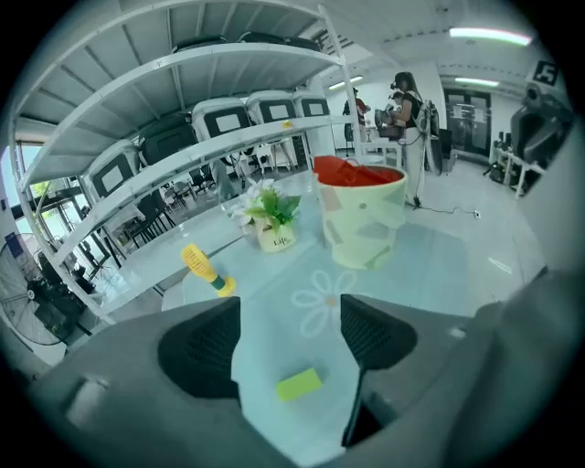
front-most of the yellow toy at (x=202, y=269), the red-lined cream container at (x=361, y=220): the red-lined cream container
distance from camera to the point at (x=244, y=230): 0.328 m
camera-to-point at (x=304, y=225) distance: 0.480 m
the yellow toy at (x=202, y=269)–the red-lined cream container at (x=361, y=220) distance: 0.317 m
the point at (x=403, y=330) distance from viewpoint: 0.037 m
the point at (x=224, y=117) observed depth: 0.534 m
